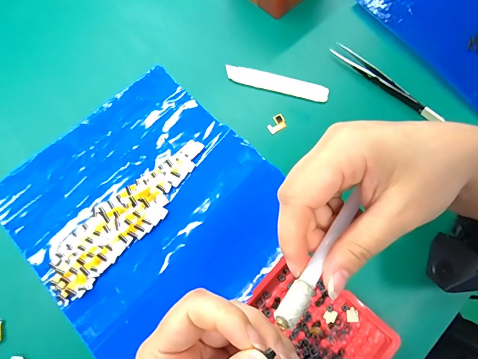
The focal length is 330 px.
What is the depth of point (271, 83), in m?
0.323
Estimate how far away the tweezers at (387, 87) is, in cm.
32.0
